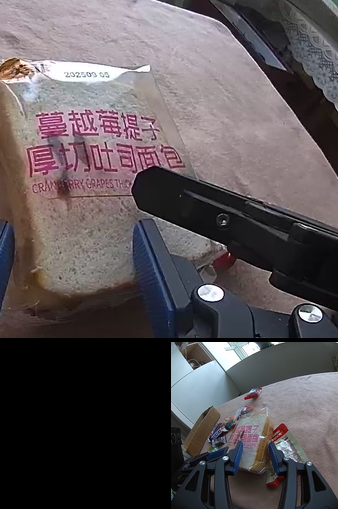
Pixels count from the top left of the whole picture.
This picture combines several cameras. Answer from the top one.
Q1. Is it the point at x=66, y=303 or the pink cloth near x=108, y=25 that's farther from the camera?
A1. pink cloth near x=108, y=25

Q2. depth of the point at x=327, y=212
(Unit: meters)
A2. 0.340

Q3. If you stretched a string from the point at x=327, y=212 straight to the pink cloth near x=108, y=25, how long would it be (meters)?
A3. 0.292

Q4. please estimate depth for the point at x=318, y=316
(Unit: meters)
A4. 0.078

